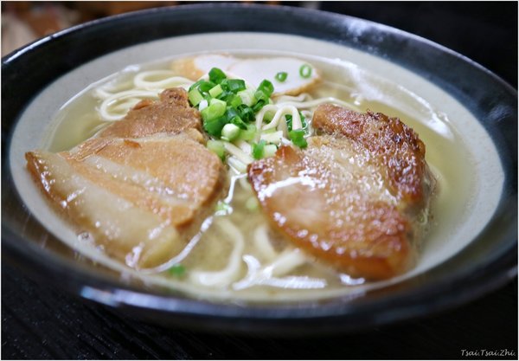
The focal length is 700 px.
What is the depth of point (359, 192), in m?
0.250
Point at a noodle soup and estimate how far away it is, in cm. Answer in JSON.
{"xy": [238, 215], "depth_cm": 26.3}
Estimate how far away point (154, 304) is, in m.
0.197
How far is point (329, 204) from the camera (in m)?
0.247
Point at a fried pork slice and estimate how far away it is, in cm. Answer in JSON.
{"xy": [133, 191], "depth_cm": 25.1}
